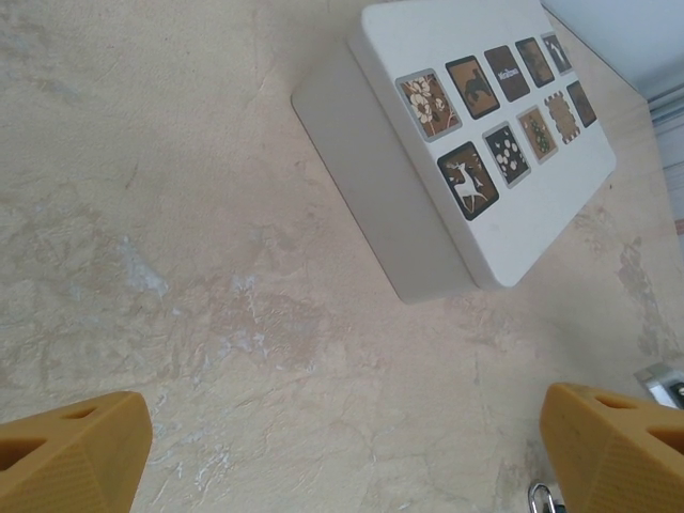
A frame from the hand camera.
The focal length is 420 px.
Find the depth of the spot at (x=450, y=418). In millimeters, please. 301 millimetres
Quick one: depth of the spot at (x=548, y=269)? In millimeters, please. 425 millimetres
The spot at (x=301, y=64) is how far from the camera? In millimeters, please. 302 millimetres
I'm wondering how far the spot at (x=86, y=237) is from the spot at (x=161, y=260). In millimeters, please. 36 millimetres
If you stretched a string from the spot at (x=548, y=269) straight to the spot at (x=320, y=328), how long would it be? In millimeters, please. 284 millimetres
